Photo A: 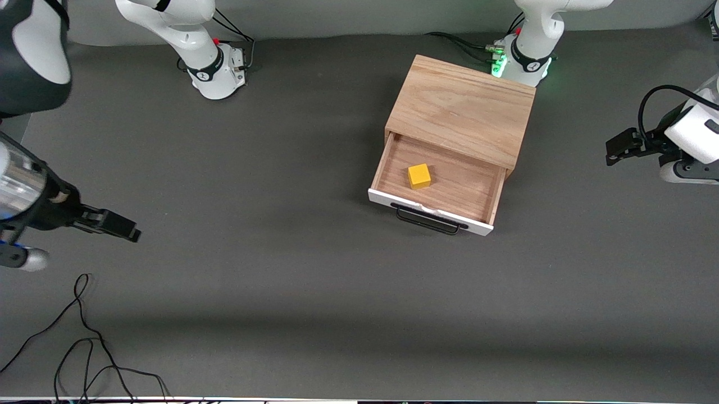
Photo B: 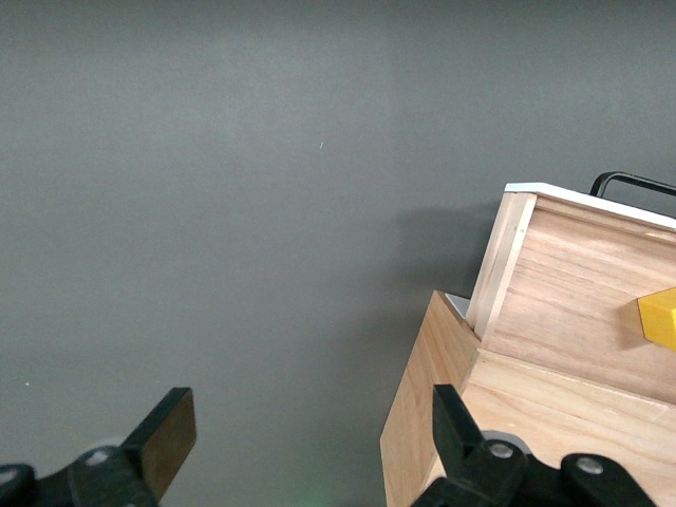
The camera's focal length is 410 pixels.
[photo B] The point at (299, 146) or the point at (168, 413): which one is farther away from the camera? point at (299, 146)
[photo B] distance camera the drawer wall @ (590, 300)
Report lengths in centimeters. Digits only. 45.2
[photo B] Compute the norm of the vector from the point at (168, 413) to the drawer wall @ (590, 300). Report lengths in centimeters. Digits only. 46.3
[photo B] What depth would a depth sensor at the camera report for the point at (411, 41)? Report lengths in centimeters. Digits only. 51.5
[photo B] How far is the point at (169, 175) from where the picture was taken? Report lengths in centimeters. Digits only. 55.9
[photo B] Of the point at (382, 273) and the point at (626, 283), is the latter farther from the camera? No.
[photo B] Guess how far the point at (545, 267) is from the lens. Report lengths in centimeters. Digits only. 44.8
